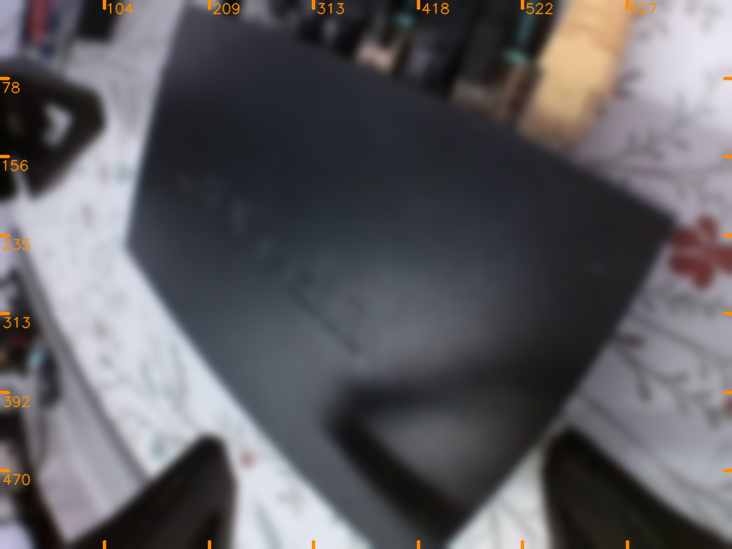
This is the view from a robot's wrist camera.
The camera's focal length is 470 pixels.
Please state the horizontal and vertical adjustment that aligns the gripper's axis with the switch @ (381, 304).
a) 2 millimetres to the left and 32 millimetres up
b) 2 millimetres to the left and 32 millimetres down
a
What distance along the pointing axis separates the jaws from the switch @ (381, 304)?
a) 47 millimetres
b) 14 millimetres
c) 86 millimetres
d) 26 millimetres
b
